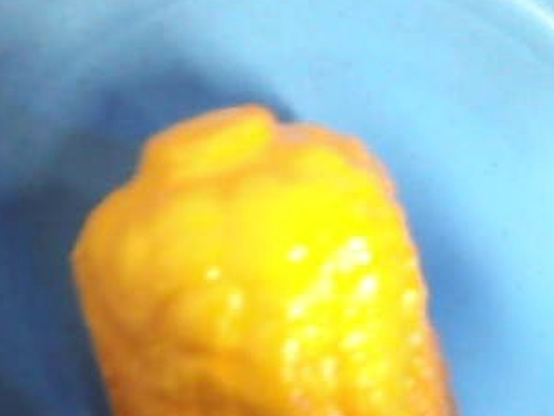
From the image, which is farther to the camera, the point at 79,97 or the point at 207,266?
the point at 79,97

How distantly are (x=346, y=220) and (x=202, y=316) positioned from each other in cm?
2.0

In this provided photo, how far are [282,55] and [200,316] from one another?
0.059m

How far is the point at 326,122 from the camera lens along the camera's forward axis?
0.141 metres

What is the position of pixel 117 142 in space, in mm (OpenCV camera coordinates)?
(-25, -10, 129)

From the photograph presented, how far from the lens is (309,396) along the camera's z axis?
9.3 centimetres

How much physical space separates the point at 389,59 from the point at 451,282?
4.1cm

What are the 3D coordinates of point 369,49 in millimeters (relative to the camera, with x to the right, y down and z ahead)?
(16, -27, 145)

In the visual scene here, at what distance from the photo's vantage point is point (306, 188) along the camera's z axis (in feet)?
0.321

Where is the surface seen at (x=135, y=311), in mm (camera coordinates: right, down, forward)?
(-17, 12, 96)

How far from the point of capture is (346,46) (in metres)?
0.143

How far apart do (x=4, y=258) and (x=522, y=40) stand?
0.100 meters

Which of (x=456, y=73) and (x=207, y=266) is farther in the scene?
(x=456, y=73)

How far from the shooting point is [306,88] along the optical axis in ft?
0.458

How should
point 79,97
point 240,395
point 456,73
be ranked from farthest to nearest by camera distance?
point 456,73, point 79,97, point 240,395

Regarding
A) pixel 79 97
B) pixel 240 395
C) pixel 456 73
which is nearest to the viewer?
pixel 240 395

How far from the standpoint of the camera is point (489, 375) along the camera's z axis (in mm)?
149

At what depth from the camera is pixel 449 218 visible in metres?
0.149

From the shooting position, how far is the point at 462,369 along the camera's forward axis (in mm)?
148

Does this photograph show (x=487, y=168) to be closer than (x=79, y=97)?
No

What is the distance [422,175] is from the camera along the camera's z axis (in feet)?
0.484

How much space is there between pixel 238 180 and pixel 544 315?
0.269 ft
